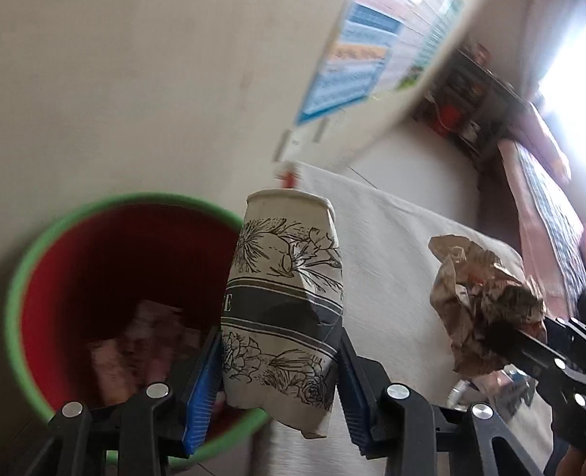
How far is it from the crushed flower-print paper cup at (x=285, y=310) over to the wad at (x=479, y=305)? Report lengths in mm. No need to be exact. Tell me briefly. About 115 mm, straight-line.
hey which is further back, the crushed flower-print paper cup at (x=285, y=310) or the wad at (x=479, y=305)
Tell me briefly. The wad, by depth.
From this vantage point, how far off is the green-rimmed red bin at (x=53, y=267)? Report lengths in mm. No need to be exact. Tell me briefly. The green-rimmed red bin at (x=53, y=267) sits about 205 mm away.
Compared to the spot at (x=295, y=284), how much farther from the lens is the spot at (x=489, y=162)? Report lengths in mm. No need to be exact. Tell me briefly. 1817 mm behind.
